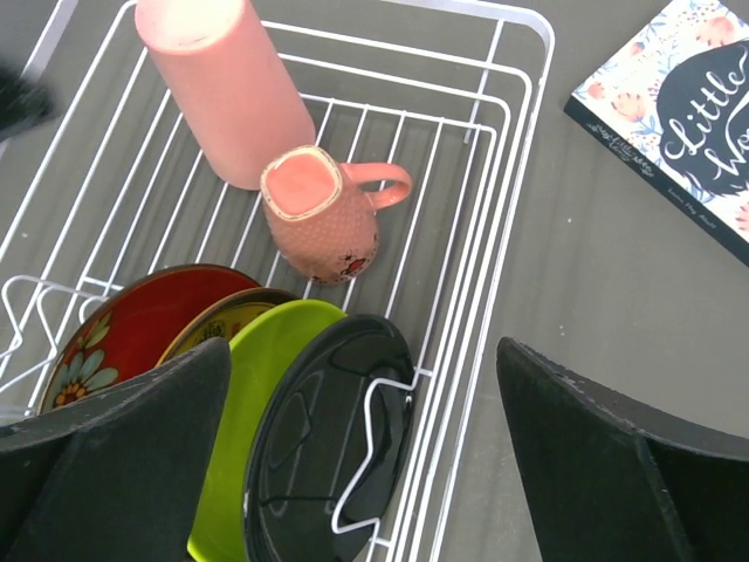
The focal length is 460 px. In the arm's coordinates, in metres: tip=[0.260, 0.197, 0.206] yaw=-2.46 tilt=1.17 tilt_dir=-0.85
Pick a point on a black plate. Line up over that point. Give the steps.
Black plate: at (310, 438)
Going straight down, the gripper lands at: (382, 379)
Error right in the picture ≈ -0.033 m
Error up in the picture ≈ -0.031 m
Picture right, in the arm's axes = (cos(yaw), sin(yaw)) = (cos(-2.46), sin(-2.46)) = (-0.777, -0.630)
Picture up, in the arm's axes = (-sin(yaw), cos(yaw)) = (0.630, -0.777)
Move = error right × picture right + error up × picture up = -0.033 × (-0.777, -0.630) + (-0.031) × (0.630, -0.777) = (0.006, 0.045) m
Goal = tip + move = (0.260, 0.197) + (0.006, 0.045) = (0.266, 0.242) m
Distance to move = √(0.006² + 0.045²) = 0.045 m
Lined up already (within 0.02 m)? 0.045 ≥ 0.02, so no
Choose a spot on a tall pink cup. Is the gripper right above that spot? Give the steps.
Tall pink cup: at (214, 55)
Going straight down, the gripper lands at: (382, 379)
Error right in the picture ≈ -0.084 m
Error up in the picture ≈ 0.160 m
Picture right, in the arm's axes = (cos(yaw), sin(yaw)) = (cos(-2.46), sin(-2.46)) = (-0.777, -0.630)
Picture up, in the arm's axes = (-sin(yaw), cos(yaw)) = (0.630, -0.777)
Move = error right × picture right + error up × picture up = -0.084 × (-0.777, -0.630) + 0.160 × (0.630, -0.777) = (0.166, -0.071) m
Goal = tip + move = (0.260, 0.197) + (0.166, -0.071) = (0.426, 0.126) m
Distance to move = √(0.166² + (-0.071)²) = 0.181 m
Lined up (within 0.02 m)? 0.181 ≥ 0.02, so no
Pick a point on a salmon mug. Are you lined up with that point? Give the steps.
Salmon mug: at (318, 210)
Going straight down, the gripper lands at: (382, 379)
Error right in the picture ≈ -0.032 m
Error up in the picture ≈ 0.085 m
Picture right, in the arm's axes = (cos(yaw), sin(yaw)) = (cos(-2.46), sin(-2.46)) = (-0.777, -0.630)
Picture up, in the arm's axes = (-sin(yaw), cos(yaw)) = (0.630, -0.777)
Move = error right × picture right + error up × picture up = -0.032 × (-0.777, -0.630) + 0.085 × (0.630, -0.777) = (0.078, -0.046) m
Goal = tip + move = (0.260, 0.197) + (0.078, -0.046) = (0.338, 0.151) m
Distance to move = √(0.078² + (-0.046)²) = 0.091 m
Lined up (within 0.02 m)? 0.091 ≥ 0.02, so no
